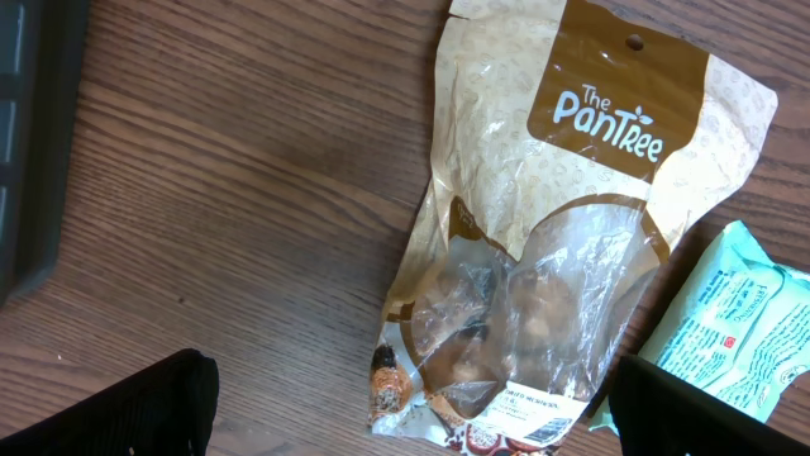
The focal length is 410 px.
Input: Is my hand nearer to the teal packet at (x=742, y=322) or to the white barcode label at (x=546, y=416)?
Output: white barcode label
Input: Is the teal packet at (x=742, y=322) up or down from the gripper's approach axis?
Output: down
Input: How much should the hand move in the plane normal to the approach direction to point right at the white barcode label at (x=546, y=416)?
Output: 66 mm to the right, 90 mm down
